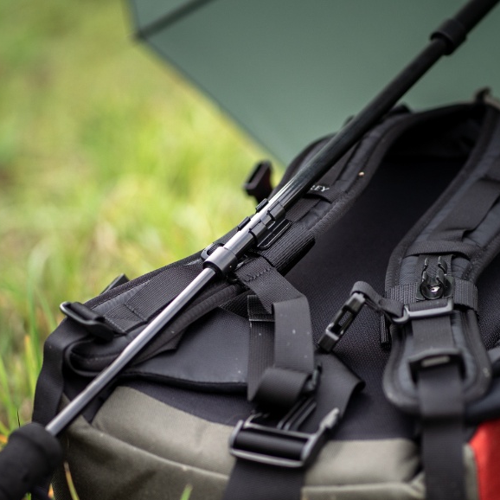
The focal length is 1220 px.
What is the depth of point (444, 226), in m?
0.746
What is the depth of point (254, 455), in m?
0.609
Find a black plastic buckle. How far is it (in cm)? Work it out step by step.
Location: (282, 437)
Endpoints: (229, 448), (336, 424)
Size in pixels = √((336 - 229)² + (448 - 424)²) = 110 px
Real size ≈ 5.5 cm
Depth = focal length × real size / size in pixels = 1220 × 5.5 / 110 = 61.0 cm
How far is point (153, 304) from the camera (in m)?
0.678
